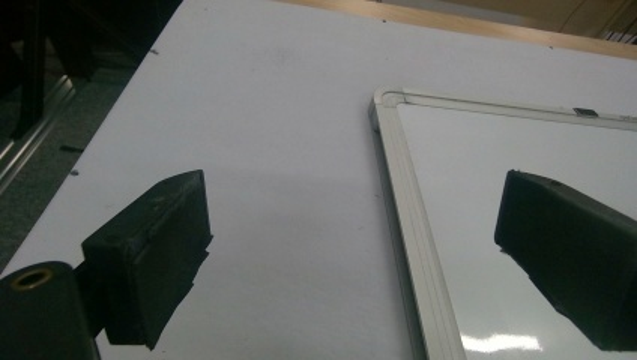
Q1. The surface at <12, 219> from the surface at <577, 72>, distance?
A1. About 1.142 m

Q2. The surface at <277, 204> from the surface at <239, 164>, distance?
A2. About 0.035 m

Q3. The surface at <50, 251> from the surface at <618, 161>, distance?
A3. About 0.362 m

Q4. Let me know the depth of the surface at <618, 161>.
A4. About 0.246 m

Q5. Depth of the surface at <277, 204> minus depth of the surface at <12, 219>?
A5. About -0.619 m

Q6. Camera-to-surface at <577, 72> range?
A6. About 0.351 m

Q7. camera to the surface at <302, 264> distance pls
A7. About 0.155 m

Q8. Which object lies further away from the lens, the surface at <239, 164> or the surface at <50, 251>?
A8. The surface at <239, 164>

